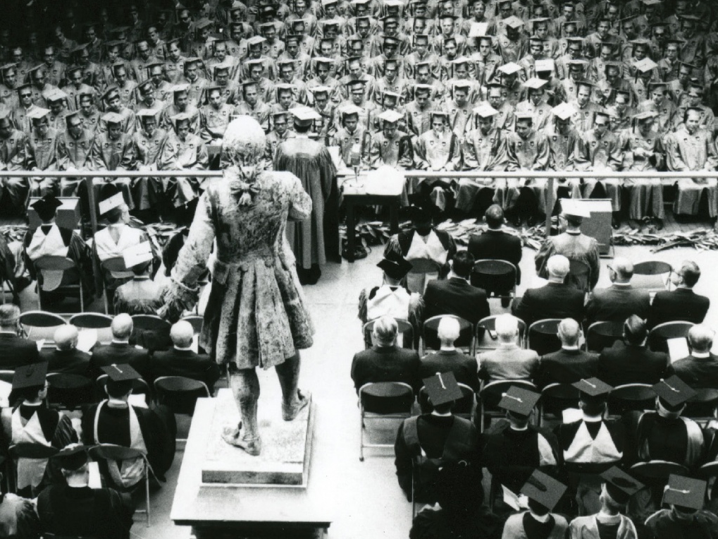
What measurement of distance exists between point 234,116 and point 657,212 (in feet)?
16.8

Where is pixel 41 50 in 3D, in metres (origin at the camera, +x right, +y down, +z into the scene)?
(-4.36, -3.01, 15.46)

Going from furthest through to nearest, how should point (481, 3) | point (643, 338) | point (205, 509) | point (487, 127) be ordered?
point (481, 3)
point (487, 127)
point (643, 338)
point (205, 509)

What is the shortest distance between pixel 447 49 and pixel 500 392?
7990mm

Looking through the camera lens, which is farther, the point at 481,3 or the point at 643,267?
the point at 481,3

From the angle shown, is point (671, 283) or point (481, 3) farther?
point (481, 3)

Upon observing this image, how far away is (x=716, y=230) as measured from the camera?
35.2 feet

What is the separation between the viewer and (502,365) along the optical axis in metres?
7.68

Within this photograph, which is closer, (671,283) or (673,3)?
(671,283)

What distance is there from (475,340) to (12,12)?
35.4 feet

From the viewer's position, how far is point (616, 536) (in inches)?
243

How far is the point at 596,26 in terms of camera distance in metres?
15.3

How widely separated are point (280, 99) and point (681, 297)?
6.47 metres

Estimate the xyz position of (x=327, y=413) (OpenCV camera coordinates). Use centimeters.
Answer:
(-17, 80, 629)

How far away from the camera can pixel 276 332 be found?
17.6ft

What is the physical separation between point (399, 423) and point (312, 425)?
2.08 metres

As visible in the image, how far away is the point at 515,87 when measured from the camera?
45.1 ft

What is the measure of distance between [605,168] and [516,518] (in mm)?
6789

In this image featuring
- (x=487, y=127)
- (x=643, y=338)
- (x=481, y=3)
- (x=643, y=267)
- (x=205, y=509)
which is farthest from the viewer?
(x=481, y=3)

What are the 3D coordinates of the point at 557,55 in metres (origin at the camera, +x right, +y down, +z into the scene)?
(2.65, -2.85, 14.99)

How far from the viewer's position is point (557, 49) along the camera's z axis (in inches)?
592

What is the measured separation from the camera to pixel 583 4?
15.8m

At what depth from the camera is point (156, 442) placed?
7311mm
